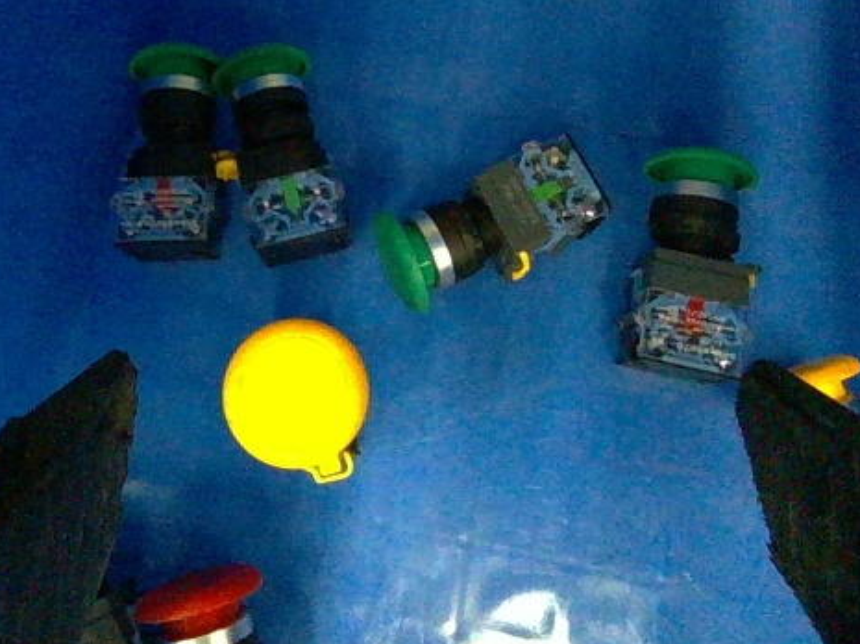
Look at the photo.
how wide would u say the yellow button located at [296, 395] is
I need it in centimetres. 3.9 centimetres.
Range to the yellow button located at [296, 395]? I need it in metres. 0.191 metres.
